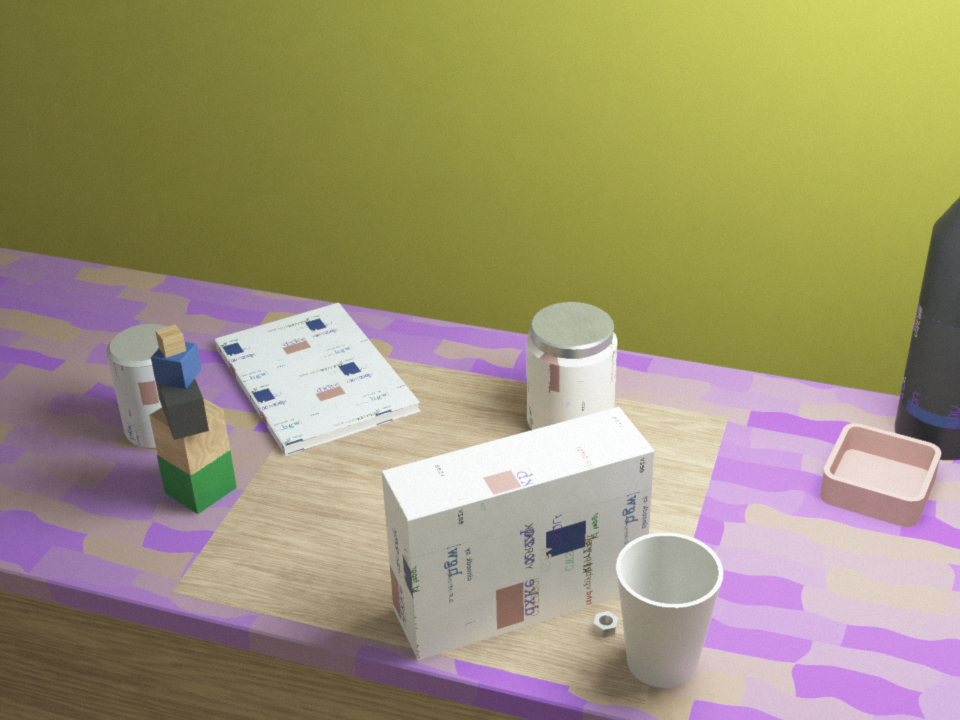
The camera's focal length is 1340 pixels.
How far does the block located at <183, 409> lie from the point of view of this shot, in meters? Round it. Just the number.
1.2
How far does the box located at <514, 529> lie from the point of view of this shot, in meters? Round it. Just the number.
1.1
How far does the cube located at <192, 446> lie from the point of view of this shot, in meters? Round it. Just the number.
1.3
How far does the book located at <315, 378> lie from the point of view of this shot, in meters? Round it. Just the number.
1.4
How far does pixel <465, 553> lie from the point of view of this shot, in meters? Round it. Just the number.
1.1
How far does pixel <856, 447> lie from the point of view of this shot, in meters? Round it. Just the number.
1.3
